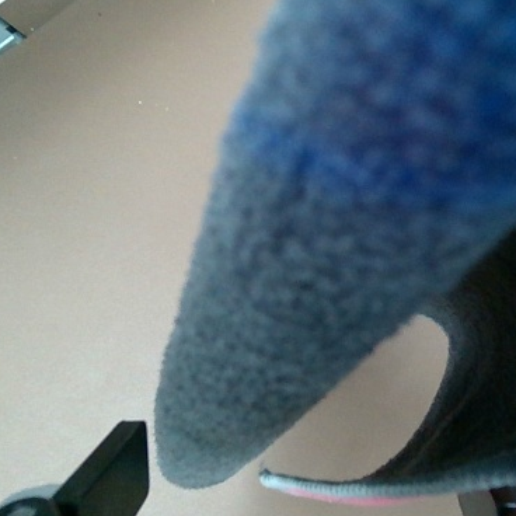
1. how far the towel at (505, 129) from gripper fingers
Roughly 12.4 cm
